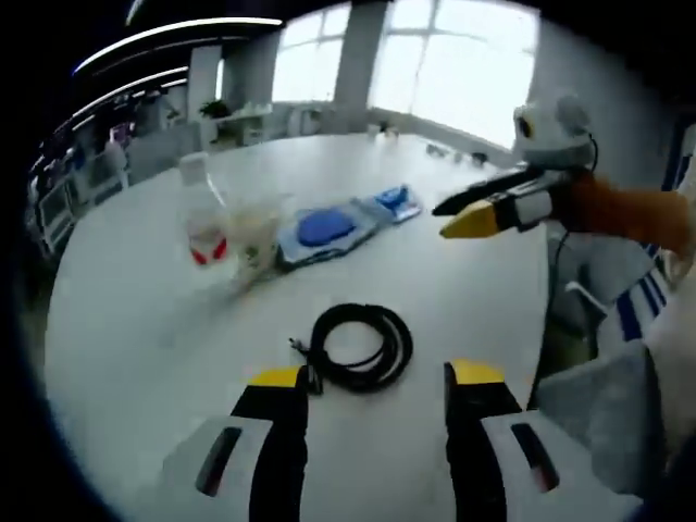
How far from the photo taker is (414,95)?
1.948 m

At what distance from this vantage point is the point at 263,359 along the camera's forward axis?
208mm

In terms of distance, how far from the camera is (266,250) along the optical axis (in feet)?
0.909

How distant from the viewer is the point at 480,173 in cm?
108.3

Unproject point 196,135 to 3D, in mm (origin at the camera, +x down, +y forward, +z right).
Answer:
(-675, 774, -880)

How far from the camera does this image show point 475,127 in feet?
5.795

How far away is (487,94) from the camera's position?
1494mm

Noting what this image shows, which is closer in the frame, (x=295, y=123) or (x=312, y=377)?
(x=312, y=377)

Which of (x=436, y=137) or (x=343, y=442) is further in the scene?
(x=436, y=137)

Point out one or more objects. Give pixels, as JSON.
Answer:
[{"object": "table", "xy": [141, 326]}]

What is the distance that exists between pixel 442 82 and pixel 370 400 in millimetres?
2613

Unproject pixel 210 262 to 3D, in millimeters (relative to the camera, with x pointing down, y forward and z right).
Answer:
(-6, 206, -171)

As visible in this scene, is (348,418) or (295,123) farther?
(295,123)

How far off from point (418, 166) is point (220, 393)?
93.8cm

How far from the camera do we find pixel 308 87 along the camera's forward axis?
2.621m

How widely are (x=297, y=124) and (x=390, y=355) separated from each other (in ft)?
9.985

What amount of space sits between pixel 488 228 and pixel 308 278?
0.756 ft

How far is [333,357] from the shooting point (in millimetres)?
227
